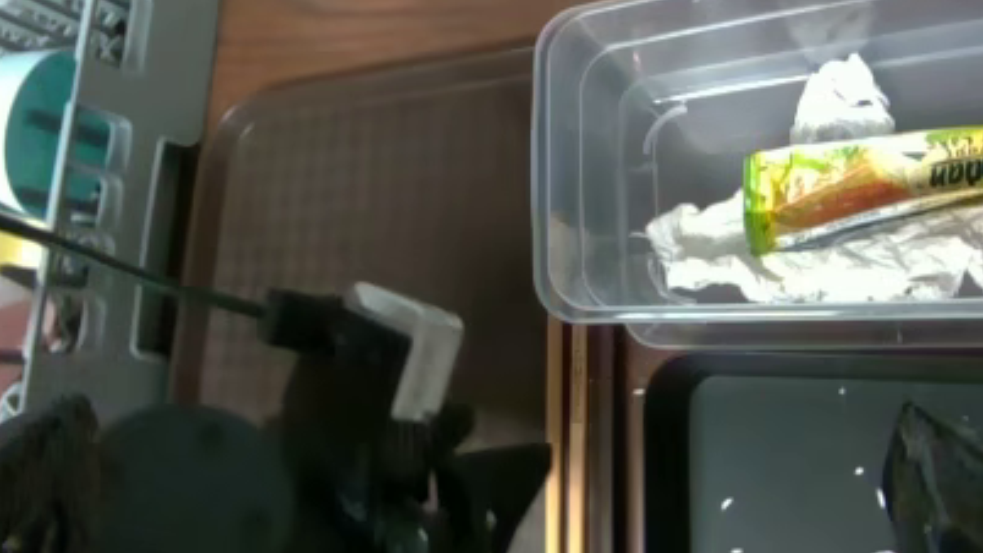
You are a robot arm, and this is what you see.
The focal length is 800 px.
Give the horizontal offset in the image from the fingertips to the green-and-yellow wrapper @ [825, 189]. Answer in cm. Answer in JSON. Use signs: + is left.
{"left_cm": -14.1}
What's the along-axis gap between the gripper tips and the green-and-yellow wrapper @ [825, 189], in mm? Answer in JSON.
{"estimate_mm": 229}
